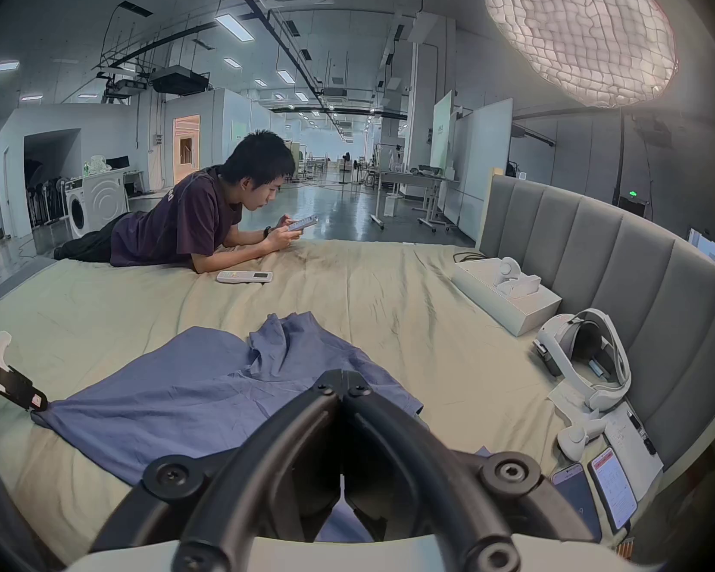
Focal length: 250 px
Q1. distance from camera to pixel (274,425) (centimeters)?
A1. approx. 6.6 cm

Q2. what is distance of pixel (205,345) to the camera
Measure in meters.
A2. approx. 0.375 m

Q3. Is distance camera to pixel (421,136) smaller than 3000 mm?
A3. no

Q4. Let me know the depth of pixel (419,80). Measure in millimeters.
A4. approx. 4243 mm

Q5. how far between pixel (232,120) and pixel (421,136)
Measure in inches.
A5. approx. 204.4 in

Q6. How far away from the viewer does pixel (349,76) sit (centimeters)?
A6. approx. 523.2 cm

